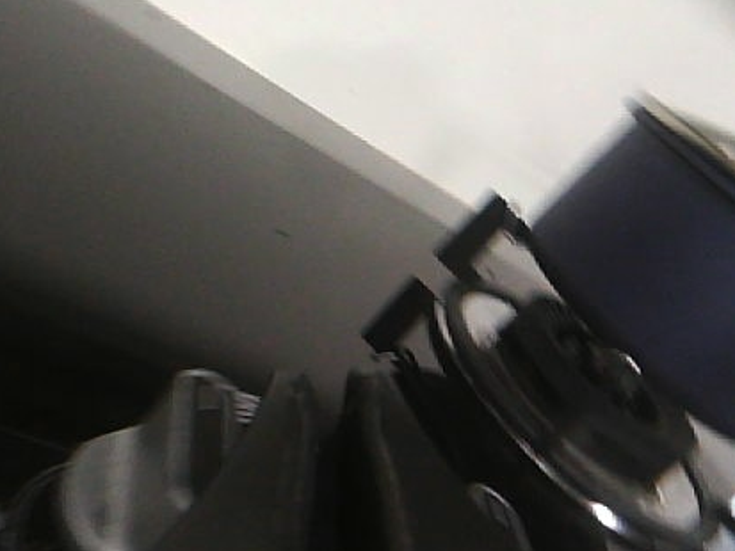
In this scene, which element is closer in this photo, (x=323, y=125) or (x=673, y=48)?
(x=323, y=125)

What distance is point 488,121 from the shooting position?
2.138 ft

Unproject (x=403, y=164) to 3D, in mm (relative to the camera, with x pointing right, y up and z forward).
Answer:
(27, 84, 655)

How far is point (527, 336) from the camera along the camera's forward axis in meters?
0.427

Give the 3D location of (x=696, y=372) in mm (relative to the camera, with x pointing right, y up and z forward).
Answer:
(131, -38, 363)

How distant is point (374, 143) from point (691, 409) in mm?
334

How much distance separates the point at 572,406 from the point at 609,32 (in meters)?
0.334

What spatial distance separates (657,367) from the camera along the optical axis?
1.206ft

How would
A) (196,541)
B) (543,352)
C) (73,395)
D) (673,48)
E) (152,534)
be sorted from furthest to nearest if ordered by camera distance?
(673,48)
(543,352)
(73,395)
(152,534)
(196,541)

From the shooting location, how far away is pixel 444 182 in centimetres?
67.6

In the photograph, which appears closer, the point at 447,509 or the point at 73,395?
the point at 447,509

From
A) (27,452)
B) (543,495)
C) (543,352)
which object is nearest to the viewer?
(27,452)

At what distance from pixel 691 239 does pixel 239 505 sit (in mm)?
313

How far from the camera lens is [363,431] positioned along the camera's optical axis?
0.096m

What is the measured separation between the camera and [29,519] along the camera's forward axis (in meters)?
0.207

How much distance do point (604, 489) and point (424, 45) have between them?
33.1 centimetres

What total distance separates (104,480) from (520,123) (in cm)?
51.1

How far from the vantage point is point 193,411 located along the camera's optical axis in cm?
20.8

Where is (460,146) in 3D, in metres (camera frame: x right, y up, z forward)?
(0.070, 0.098, 0.660)

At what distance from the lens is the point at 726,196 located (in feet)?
1.142

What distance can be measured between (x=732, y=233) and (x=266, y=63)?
34.4cm

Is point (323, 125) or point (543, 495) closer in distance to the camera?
point (543, 495)

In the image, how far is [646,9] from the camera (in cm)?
62.2
